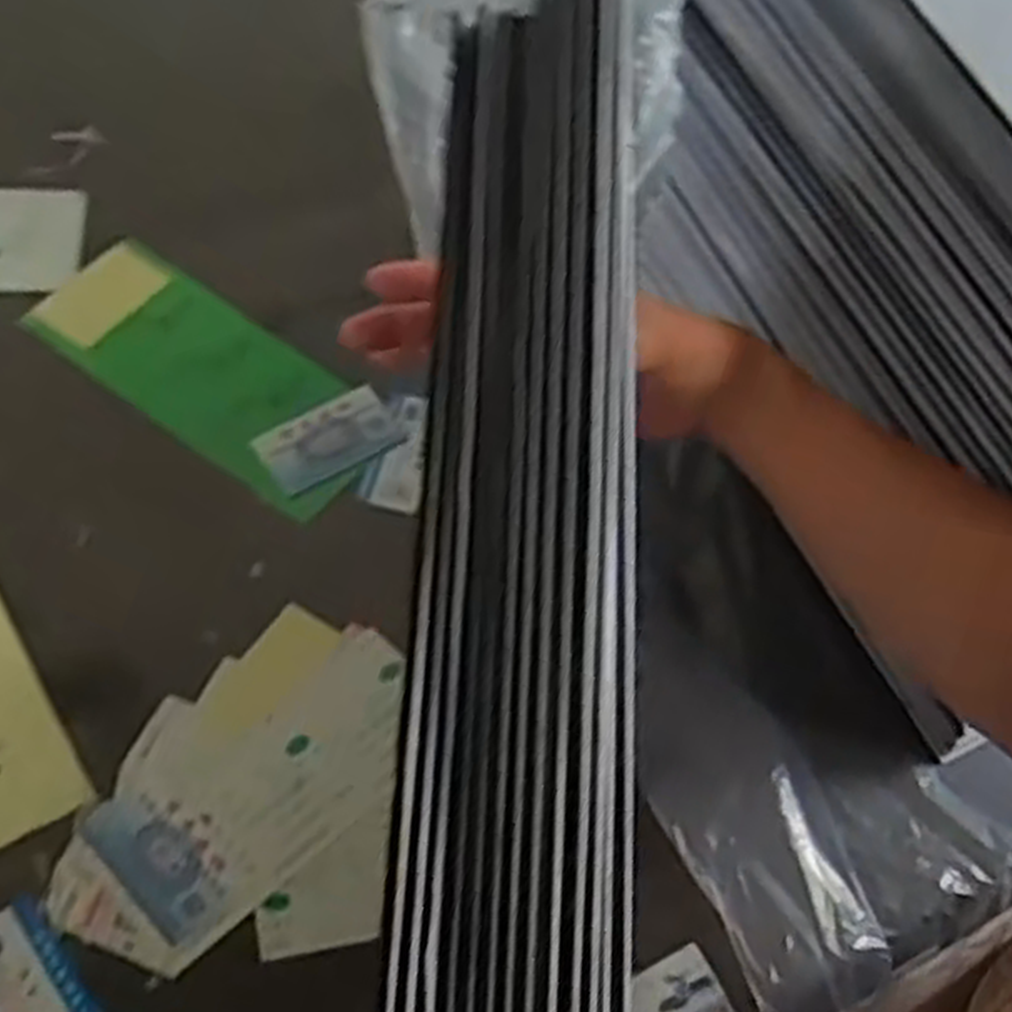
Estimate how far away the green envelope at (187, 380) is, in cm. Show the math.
Opposite edges: (69, 280), (351, 476)
True size ≈ 23.5 cm
Size in the image = √((351 − 69)² + (476 − 280)²) = 343 px
Focal length ≈ 1130 px
Depth = focal length × true size ÷ size in the image = 1130 × 23.5 ÷ 343 = 77.4 cm
